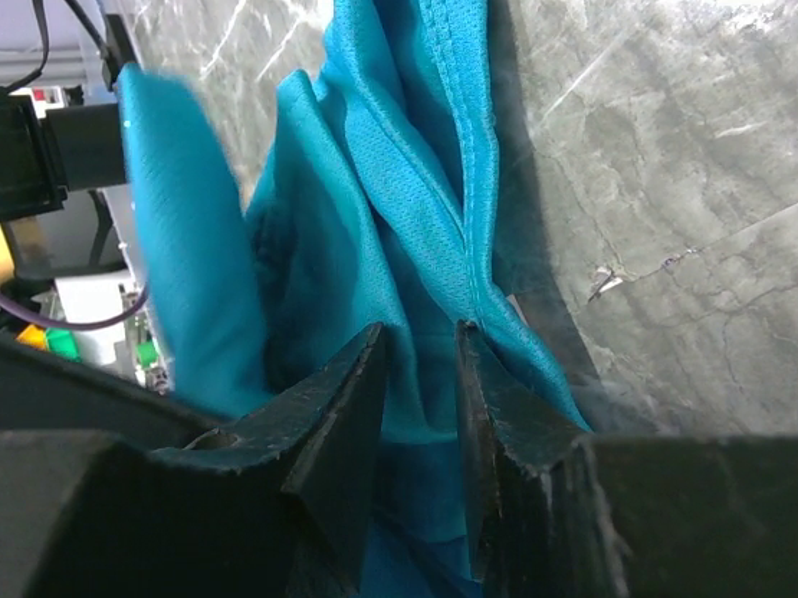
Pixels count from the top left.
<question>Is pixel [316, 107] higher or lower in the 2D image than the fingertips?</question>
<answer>Higher.</answer>
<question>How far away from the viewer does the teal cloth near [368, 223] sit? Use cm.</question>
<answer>15</answer>
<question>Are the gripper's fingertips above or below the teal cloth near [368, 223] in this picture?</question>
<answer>Below.</answer>
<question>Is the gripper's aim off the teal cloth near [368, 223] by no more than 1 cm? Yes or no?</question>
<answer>No.</answer>
